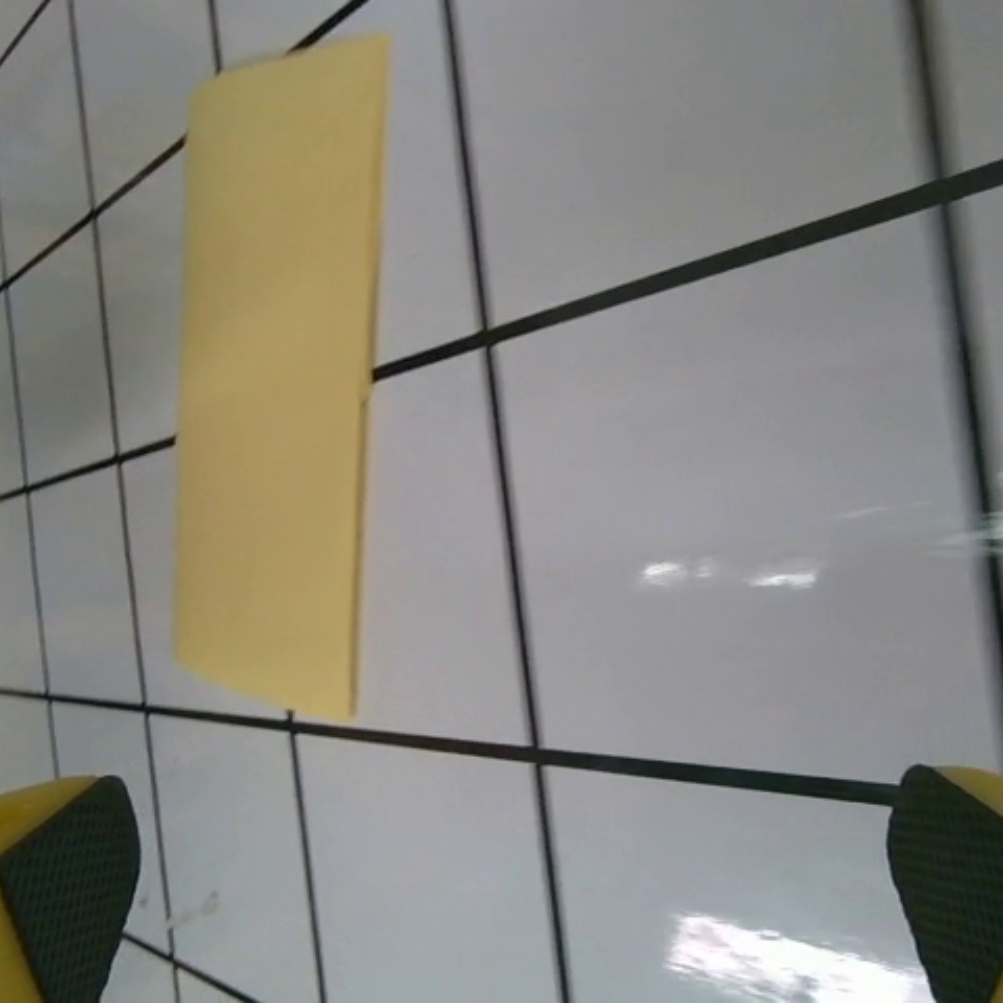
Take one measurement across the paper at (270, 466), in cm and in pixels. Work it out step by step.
Real size ~ 19.9 cm
Edge pixels: (259, 698), (291, 56)
Size in the image = sqrt((291 - 259)**2 + (698 - 56)**2) = 643 px
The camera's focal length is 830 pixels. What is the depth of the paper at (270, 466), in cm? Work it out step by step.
Distance = focal length * real size / size in the image = 830 * 19.9 / 643 = 25.7 cm
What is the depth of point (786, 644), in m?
0.15
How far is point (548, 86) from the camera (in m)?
0.18
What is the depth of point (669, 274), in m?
0.17
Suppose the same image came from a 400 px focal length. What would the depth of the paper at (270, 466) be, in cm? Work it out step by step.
Distance = focal length * real size / size in the image = 400 * 19.9 / 643 = 12.4 cm
